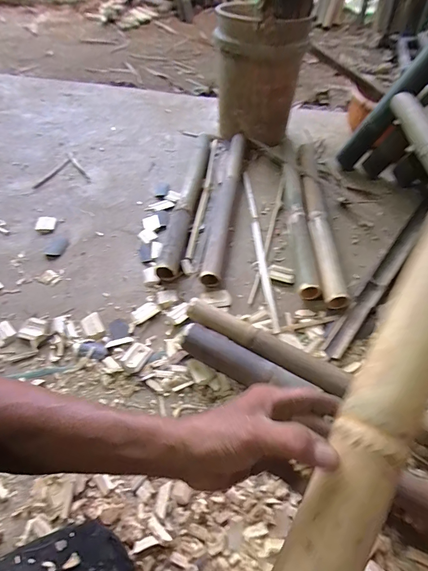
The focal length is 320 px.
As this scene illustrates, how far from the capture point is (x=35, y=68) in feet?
6.547

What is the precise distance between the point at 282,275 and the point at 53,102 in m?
1.178

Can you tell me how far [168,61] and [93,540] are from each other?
2.311 meters

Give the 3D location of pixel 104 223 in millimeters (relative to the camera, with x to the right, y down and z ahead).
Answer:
(-297, -171, 883)

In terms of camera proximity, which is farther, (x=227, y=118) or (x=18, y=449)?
(x=227, y=118)

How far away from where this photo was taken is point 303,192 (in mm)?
911

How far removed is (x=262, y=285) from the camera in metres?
0.750

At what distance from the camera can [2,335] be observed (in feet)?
2.176

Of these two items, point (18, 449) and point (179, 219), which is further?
point (179, 219)

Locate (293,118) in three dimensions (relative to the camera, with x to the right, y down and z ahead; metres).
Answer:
(0.329, -0.690, 1.321)

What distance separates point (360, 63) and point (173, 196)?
1.915 m

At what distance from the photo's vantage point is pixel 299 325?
68.0 cm

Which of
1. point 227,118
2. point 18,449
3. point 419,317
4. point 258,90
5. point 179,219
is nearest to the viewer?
point 419,317

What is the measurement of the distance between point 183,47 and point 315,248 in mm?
1941

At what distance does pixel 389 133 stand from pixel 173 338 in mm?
871

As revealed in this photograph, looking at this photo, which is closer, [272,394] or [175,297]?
[272,394]

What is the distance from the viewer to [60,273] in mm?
774

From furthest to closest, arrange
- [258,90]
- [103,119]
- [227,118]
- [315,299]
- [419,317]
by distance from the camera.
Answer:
1. [103,119]
2. [227,118]
3. [258,90]
4. [315,299]
5. [419,317]

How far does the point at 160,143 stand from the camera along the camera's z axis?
3.781 ft

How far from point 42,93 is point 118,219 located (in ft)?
2.900

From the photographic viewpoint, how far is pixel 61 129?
1.177m

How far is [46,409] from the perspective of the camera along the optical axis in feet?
0.949

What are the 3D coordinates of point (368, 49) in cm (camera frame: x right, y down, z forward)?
(106.8, -162.6, 219.3)
